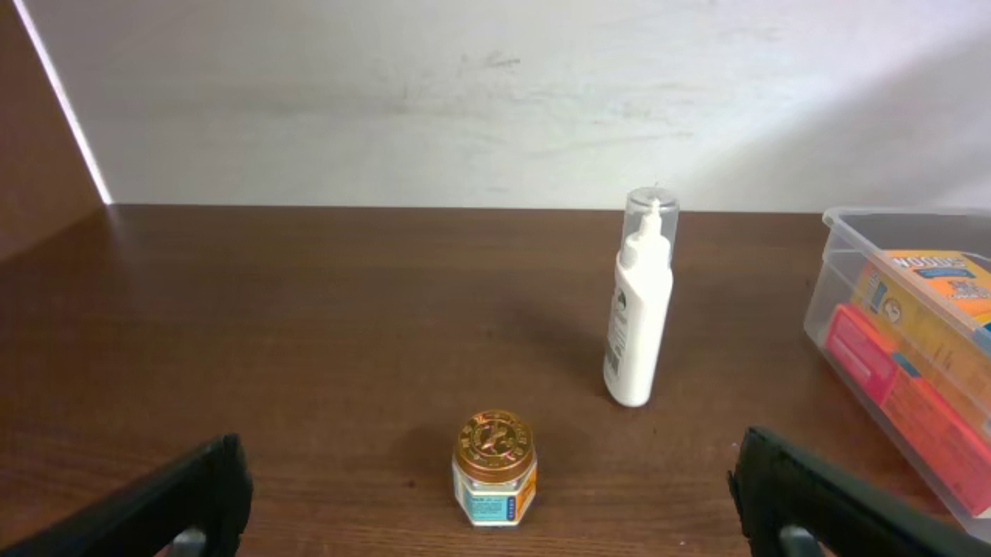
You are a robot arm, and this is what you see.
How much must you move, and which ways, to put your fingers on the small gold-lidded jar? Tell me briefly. 0.1 inches left, 4.6 inches down and 4.4 inches forward, relative to the hand.
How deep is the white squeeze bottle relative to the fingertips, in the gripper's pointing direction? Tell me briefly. That'd be 7.7 inches.
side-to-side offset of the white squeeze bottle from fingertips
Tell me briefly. From here, 3.4 inches right.
